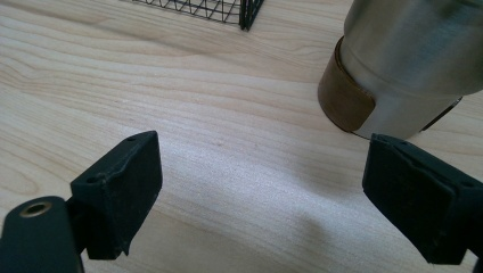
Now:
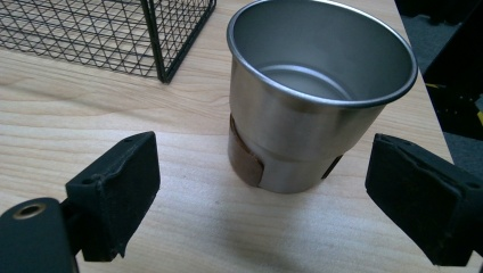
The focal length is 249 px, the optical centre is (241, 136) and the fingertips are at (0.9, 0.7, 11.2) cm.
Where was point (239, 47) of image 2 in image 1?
out of view
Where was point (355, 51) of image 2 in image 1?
out of view
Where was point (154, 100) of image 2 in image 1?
[236, 45]
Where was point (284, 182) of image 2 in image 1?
[384, 127]
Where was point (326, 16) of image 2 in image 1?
out of view
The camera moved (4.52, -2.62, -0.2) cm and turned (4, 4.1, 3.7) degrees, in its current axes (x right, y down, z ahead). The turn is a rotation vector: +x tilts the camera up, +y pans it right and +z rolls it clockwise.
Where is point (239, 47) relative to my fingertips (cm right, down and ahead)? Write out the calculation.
Same point in image 1: out of view, so can't triangulate
Depth by eye ≈ 11.8 cm
Right of the camera = (x − centre x) × depth / focal length = (239 − 241) × 11.8 / 249 = -0.1 cm
Down from the camera = (y − centre y) × depth / focal length = (47 − 136) × 11.8 / 249 = -4.2 cm
Offset = (right, down, depth) − fingertips = (-0.1, -4.2, 11.8) − (0.9, 0.7, 11.2) = (-1.0, -4.9, 0.6) cm
Between the fingers? no
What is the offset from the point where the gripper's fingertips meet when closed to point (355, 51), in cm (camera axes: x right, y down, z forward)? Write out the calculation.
Same point in image 1: out of view, so can't triangulate
Depth by eye ≈ 13.0 cm
Right of the camera ≈ 6.1 cm
Down from the camera ≈ -4.5 cm
Offset = (right, down, depth) − fingertips = (6.1, -4.5, 13.0) − (0.9, 0.7, 11.2) = (5.2, -5.2, 1.8) cm
Between the fingers? no
